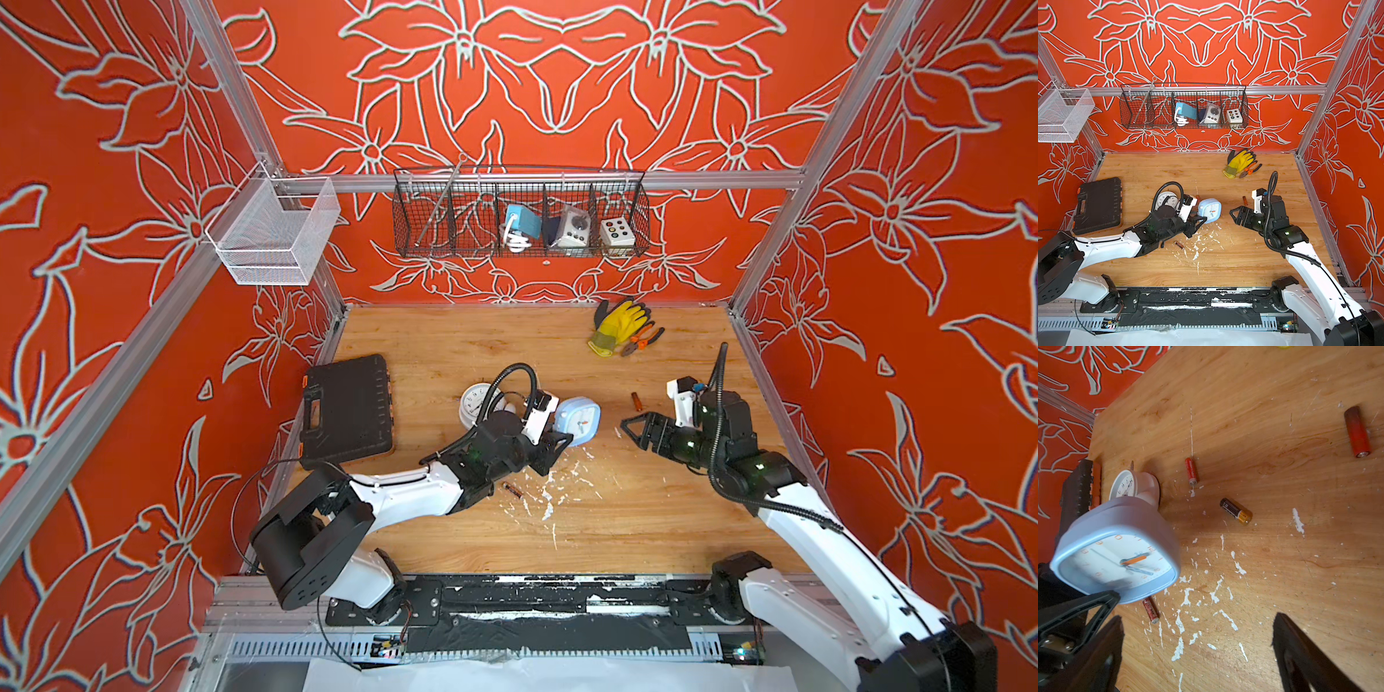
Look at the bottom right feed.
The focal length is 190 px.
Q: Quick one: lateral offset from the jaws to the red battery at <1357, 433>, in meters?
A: right 0.152m
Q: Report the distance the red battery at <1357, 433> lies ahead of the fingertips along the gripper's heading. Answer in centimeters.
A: 14.1cm
